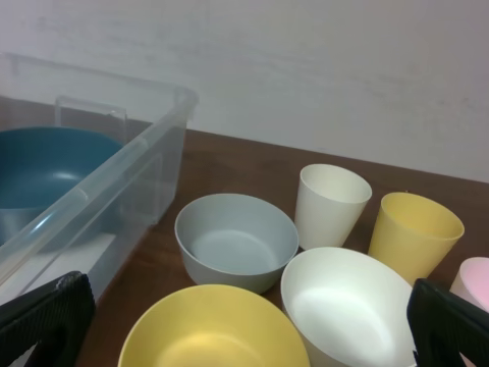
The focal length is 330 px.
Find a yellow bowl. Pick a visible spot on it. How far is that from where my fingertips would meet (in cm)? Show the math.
Where the fingertips would meet: pixel (244, 303), depth: about 9.5 cm
Yellow bowl: pixel (213, 326), depth: about 26.2 cm
Ahead = object depth - fingertip depth = 26.2 - 9.5 = 16.7 cm
Right of the fingertips: about -2.5 cm
Down from the fingertips: about 8.0 cm
Total distance = sqrt(ahead^2 + right^2 + down^2) = sqrt(16.7^2 + (-2.5)^2 + 8.0^2) = 18.7 cm
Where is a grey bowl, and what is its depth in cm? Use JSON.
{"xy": [235, 232], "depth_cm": 38.0}
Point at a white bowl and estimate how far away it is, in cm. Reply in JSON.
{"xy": [344, 292], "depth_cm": 31.9}
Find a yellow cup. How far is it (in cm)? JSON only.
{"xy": [410, 243], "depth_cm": 29.8}
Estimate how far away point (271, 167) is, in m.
0.54
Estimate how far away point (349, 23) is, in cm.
50.8
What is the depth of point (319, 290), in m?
0.32
